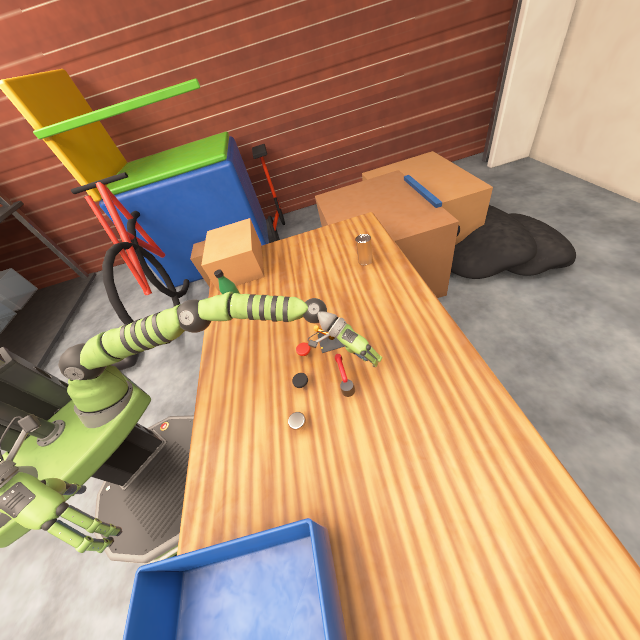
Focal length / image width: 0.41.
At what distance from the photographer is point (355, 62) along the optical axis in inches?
102.17

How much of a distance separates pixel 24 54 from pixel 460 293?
150.72 inches

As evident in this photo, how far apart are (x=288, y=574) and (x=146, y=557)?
928mm

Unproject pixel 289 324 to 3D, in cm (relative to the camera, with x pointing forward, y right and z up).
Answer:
(111.5, -12.2, -1.8)

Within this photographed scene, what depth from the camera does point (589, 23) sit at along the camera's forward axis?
2.23m

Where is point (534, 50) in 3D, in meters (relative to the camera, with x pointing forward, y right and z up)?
(2.430, 1.873, 2.353)

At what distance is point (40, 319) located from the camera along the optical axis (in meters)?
2.91

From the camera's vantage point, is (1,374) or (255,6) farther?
(255,6)

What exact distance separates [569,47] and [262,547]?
408.8 cm

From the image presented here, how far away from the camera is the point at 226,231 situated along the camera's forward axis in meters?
1.42

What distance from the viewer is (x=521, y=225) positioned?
79.82 inches

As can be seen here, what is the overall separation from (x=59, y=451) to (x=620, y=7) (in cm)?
420.5

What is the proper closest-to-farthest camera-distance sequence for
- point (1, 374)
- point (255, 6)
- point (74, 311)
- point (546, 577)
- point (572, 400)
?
point (546, 577) → point (1, 374) → point (572, 400) → point (255, 6) → point (74, 311)

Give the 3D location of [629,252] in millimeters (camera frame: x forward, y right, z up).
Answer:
(1948, 2166, 472)

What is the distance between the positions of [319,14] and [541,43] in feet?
6.32

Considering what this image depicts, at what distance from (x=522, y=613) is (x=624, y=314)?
1930 mm

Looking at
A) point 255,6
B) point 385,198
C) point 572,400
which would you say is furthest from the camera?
point 255,6

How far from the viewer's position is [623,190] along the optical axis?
7.658ft

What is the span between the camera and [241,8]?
222.7 centimetres

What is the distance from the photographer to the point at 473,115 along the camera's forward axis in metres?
3.11

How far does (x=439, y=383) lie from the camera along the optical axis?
0.82 metres

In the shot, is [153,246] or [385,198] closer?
[385,198]

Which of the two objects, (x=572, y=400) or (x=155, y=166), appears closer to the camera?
(x=572, y=400)
